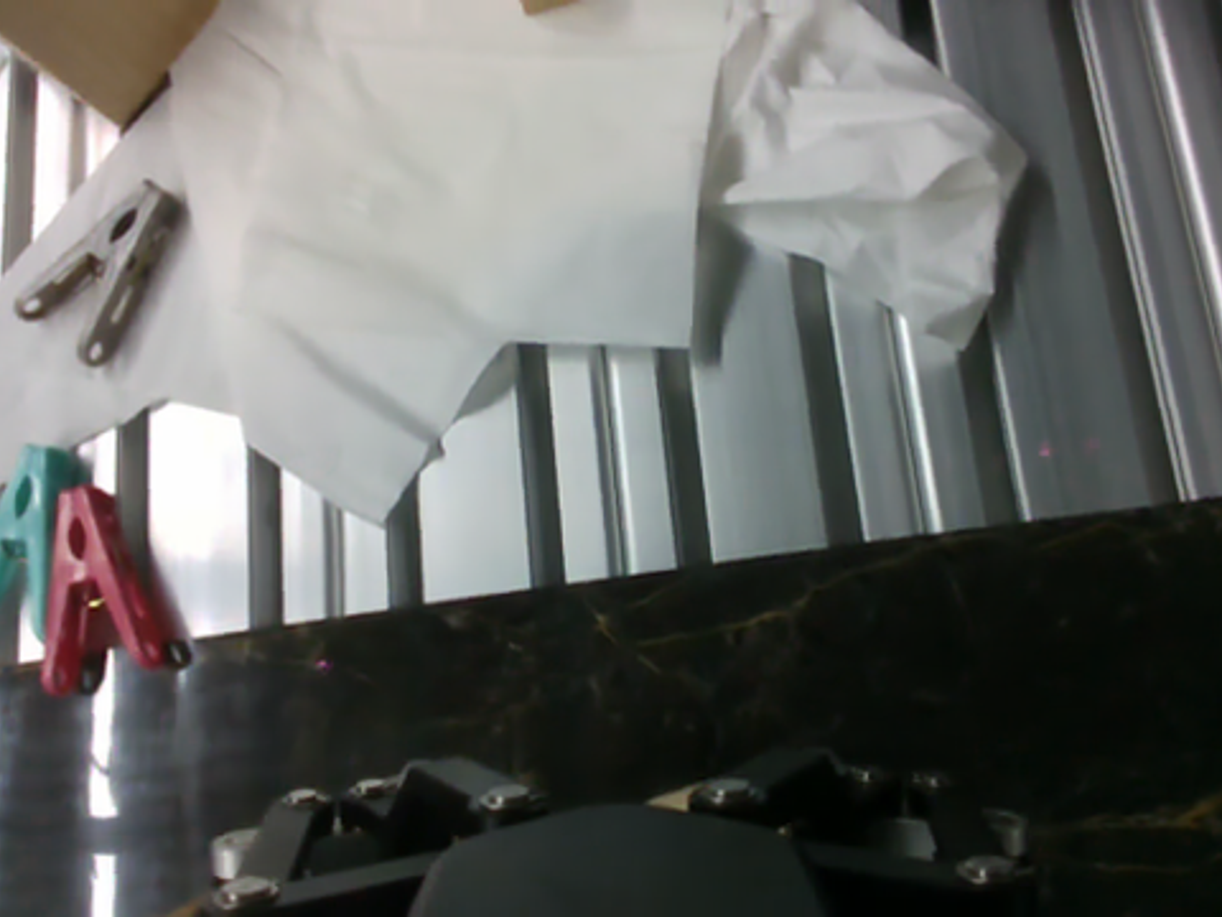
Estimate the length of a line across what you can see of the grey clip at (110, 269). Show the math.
Physical size ≈ 2.4 cm
Opposite edges: (83, 242), (142, 301)
Size in pixels = √((142 − 83)² + (301 − 242)²) = 83 px
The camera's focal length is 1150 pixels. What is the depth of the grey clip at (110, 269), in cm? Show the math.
Distance from the camera = focal length × physical size / size in pixels = 1150 × 2.4 / 83 = 33.3 cm
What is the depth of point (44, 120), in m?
0.371
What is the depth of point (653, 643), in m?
0.302
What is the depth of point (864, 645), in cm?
29.3
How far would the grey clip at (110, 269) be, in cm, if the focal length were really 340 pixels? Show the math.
Distance from the camera = focal length × physical size / size in pixels = 340 × 2.4 / 83 = 9.8 cm
